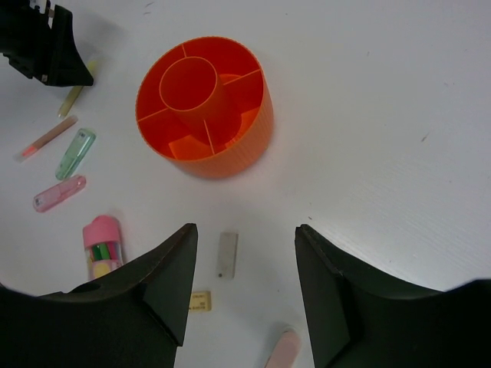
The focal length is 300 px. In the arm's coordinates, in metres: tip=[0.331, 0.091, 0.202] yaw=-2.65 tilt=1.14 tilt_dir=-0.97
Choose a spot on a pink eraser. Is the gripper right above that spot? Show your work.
Pink eraser: at (287, 349)
Going straight down, the gripper lands at: (290, 254)
Gap right in the image ≈ -0.003 m
Gap up in the image ≈ -0.093 m
Image right, in the arm's axes = (cos(yaw), sin(yaw)) = (cos(-2.65), sin(-2.65)) = (-0.882, -0.472)
Image up, in the arm's axes = (-sin(yaw), cos(yaw)) = (0.472, -0.882)
Move = gap right × image right + gap up × image up = -0.003 × (-0.882, -0.472) + (-0.093) × (0.472, -0.882) = (-0.041, 0.083) m
Target = tip + move = (0.331, 0.091) + (-0.041, 0.083) = (0.290, 0.174) m
Distance to move = √((-0.041)² + 0.083²) = 0.093 m
Lined up (within 0.02 m)? 0.093 ≥ 0.02, so no
